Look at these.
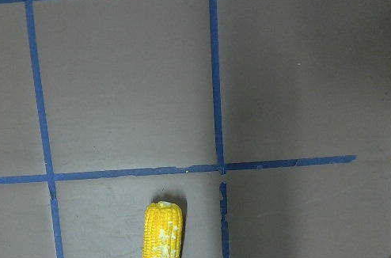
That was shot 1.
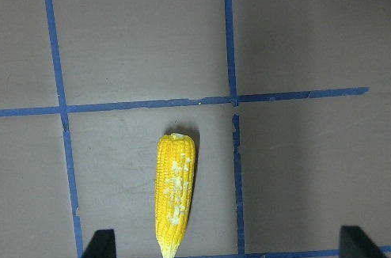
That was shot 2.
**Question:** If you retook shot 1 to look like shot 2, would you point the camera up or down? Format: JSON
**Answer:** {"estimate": "down"}

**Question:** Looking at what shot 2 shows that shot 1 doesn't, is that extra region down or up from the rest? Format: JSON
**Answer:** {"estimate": "down"}

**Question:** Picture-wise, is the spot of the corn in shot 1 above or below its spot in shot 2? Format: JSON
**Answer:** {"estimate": "below"}

